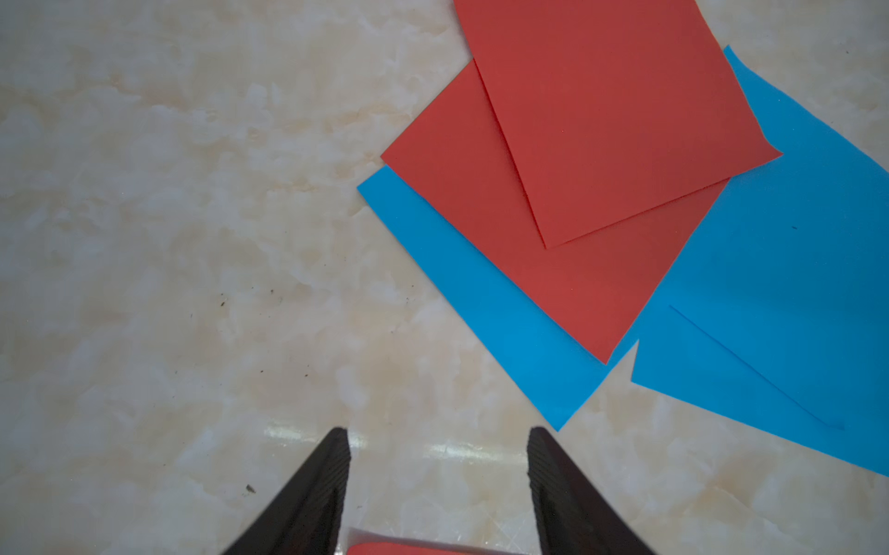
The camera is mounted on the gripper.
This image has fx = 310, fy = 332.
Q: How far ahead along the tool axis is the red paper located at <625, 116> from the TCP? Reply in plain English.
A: Looking down the gripper's axis, the fingertips are behind the red paper located at <625, 116> by 18.7 cm.
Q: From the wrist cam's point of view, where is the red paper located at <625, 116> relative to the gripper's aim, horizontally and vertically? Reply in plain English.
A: In the wrist camera view, aligning the jaws with the red paper located at <625, 116> takes a move of 13.4 cm right and 8.0 cm up.
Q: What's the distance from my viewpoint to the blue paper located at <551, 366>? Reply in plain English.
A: Relative to the camera, the blue paper located at <551, 366> sits at a depth of 19.7 cm.
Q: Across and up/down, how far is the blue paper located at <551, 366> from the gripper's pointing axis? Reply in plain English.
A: The alignment correction needed for the blue paper located at <551, 366> in the end effector's frame is 7.0 cm right and 5.2 cm down.
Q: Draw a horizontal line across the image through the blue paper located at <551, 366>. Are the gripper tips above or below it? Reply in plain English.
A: The gripper tips appear below the blue paper located at <551, 366> in the image.
